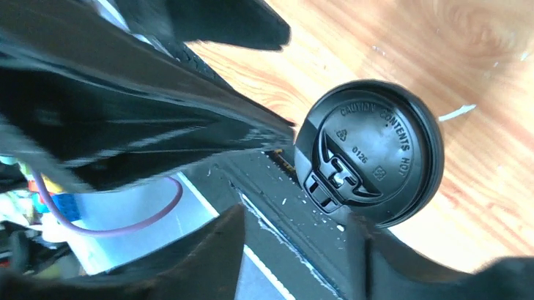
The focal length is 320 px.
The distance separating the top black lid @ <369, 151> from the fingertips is 2 in.
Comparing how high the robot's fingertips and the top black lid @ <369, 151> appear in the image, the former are lower.
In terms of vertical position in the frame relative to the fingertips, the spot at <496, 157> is further up.
